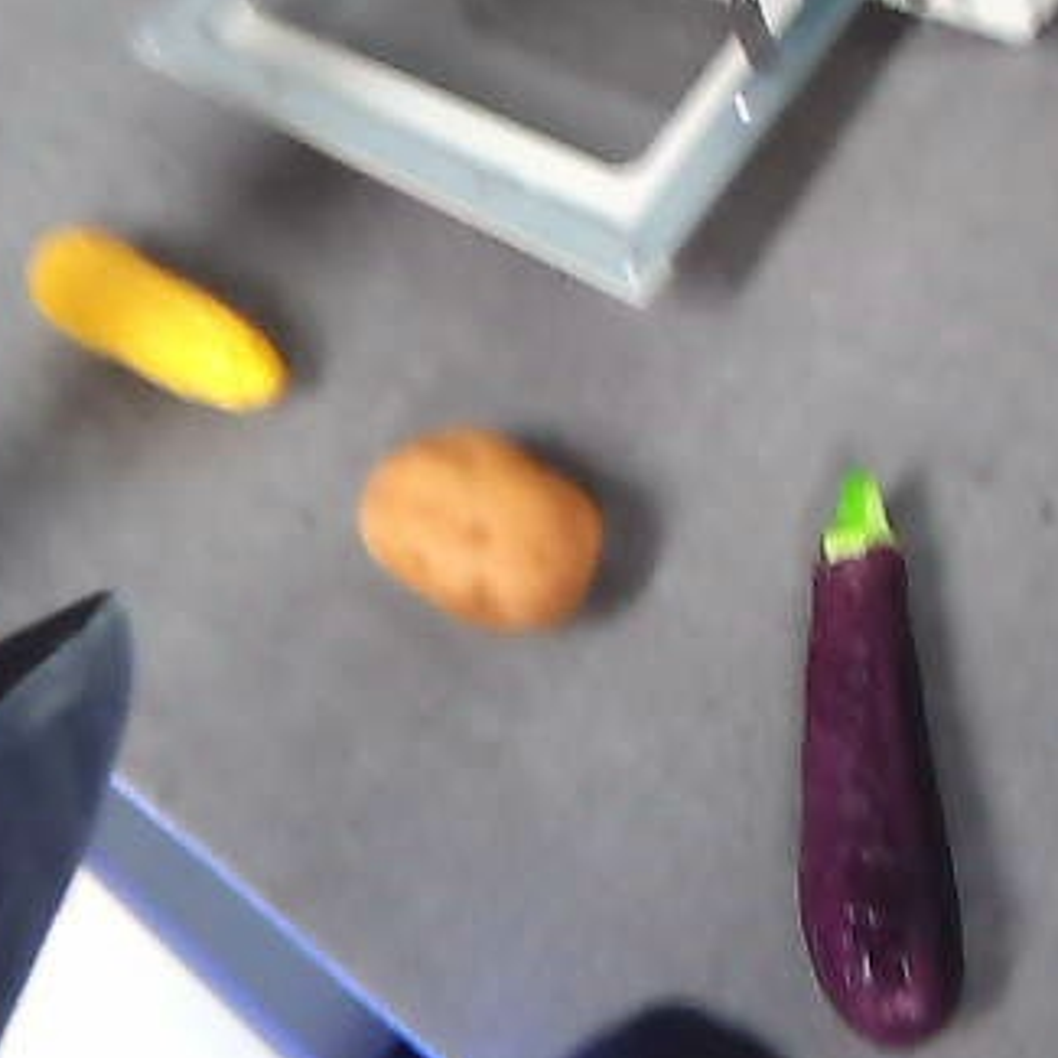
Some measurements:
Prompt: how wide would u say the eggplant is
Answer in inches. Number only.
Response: 1.6

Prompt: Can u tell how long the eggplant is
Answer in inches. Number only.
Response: 6.0

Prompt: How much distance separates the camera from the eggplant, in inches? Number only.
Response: 17.3

